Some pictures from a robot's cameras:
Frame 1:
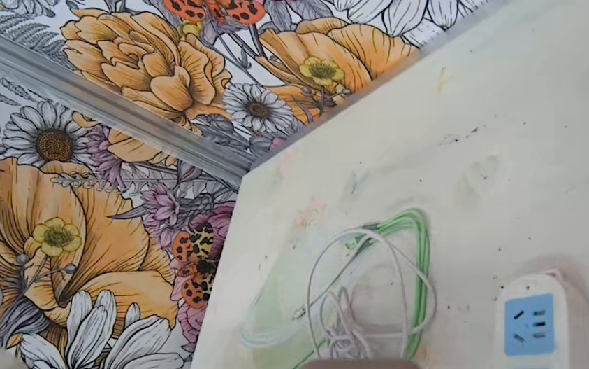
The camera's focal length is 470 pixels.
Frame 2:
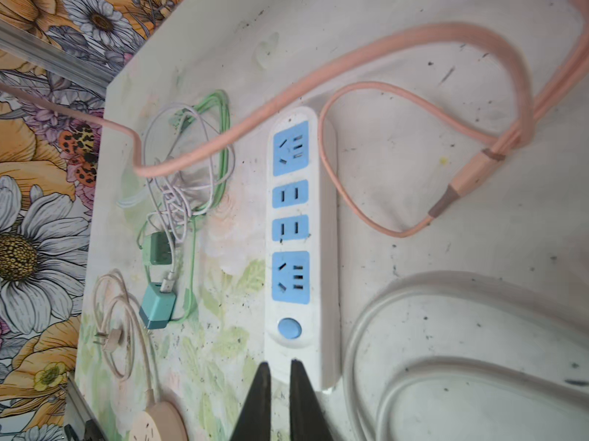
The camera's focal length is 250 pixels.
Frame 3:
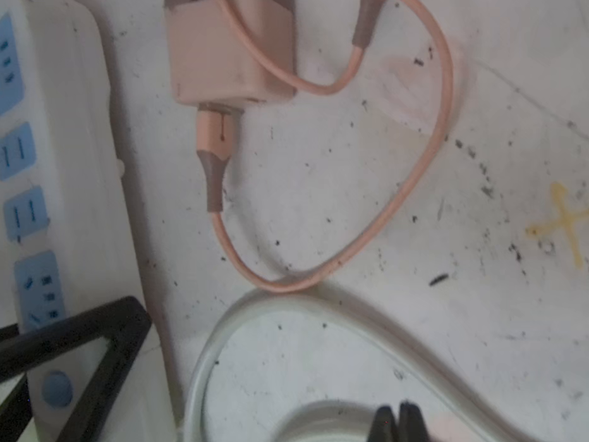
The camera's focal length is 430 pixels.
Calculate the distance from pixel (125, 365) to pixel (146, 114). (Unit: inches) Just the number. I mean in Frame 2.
17
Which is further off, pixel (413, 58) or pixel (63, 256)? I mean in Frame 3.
pixel (63, 256)
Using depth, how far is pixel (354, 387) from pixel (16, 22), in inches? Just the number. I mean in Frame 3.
8
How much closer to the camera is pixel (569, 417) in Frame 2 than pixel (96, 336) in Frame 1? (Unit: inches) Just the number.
27
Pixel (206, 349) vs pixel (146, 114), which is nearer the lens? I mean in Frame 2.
pixel (206, 349)
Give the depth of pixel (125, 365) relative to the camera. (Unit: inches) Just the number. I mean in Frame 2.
15
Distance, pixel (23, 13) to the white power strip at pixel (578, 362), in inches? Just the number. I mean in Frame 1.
32
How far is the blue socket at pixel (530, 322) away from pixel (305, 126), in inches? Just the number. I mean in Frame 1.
23
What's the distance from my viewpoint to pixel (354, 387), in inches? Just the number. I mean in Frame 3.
7
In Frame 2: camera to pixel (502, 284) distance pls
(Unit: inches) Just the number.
5
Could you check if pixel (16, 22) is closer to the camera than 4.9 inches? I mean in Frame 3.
No.
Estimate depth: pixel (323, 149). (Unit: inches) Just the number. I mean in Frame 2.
7
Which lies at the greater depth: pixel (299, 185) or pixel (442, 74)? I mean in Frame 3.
pixel (299, 185)
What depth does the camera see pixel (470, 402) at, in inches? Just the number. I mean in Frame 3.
6
